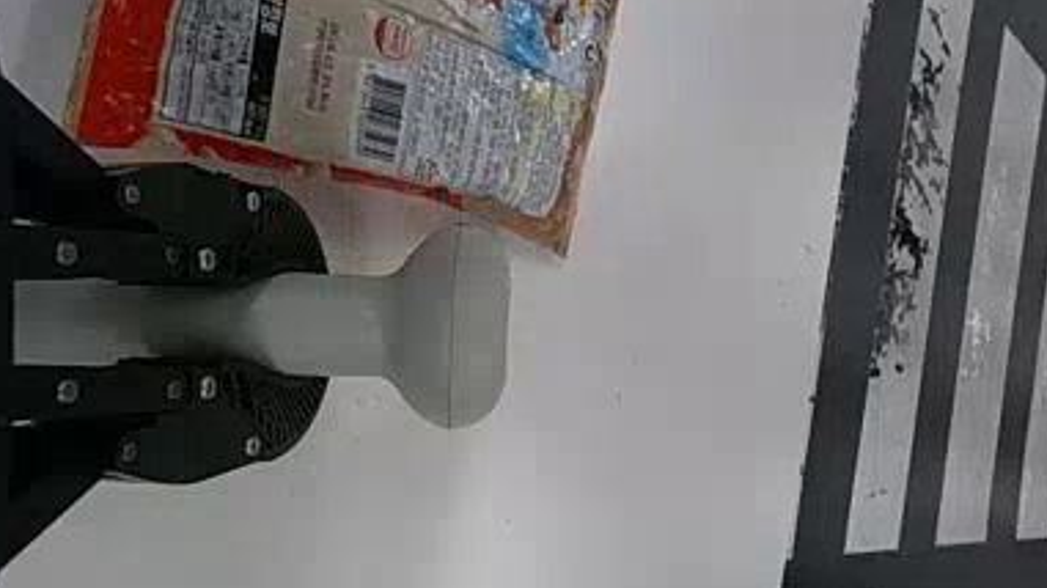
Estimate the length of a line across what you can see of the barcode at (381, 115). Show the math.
Real span ≈ 3.1 cm
Edges: (374, 158), (388, 80)
Span in pixels = √((388 - 374)² + (158 - 80)²) = 79 px
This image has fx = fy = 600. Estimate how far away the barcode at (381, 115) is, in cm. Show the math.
Distance = focal length · real span / span in pixels = 600 · 3.1 / 79 = 23.5 cm
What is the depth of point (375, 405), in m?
0.282
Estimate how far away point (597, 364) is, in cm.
35.9
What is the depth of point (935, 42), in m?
2.209
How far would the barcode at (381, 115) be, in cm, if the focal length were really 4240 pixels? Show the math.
Distance = focal length · real span / span in pixels = 4240 · 3.1 / 79 = 166.4 cm
